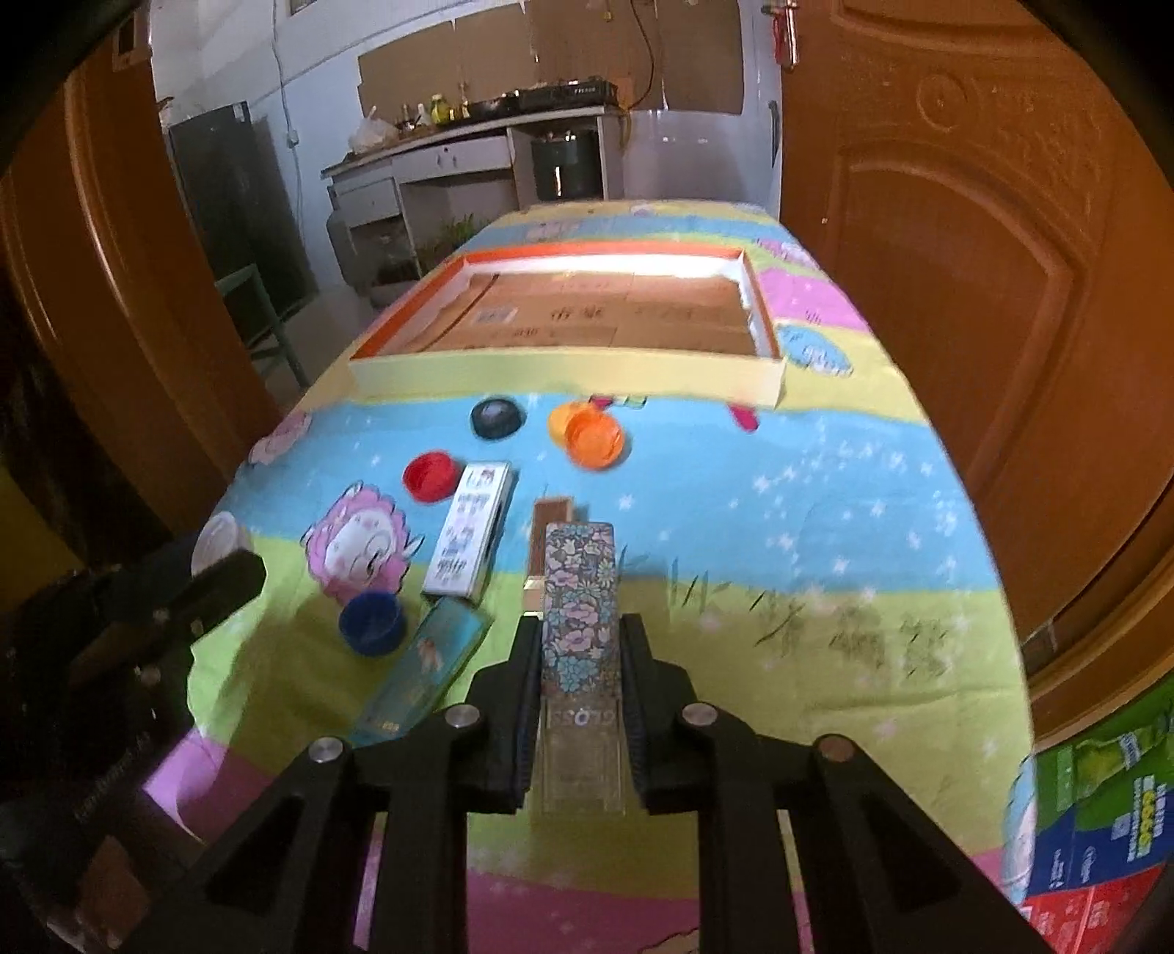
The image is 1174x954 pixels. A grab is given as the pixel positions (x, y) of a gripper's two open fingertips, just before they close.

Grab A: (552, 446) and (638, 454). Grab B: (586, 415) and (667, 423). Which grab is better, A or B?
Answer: A

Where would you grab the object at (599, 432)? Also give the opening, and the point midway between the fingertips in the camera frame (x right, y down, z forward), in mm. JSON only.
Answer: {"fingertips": [[545, 454], [643, 444]], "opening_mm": 52, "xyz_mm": [6, -34, 239]}

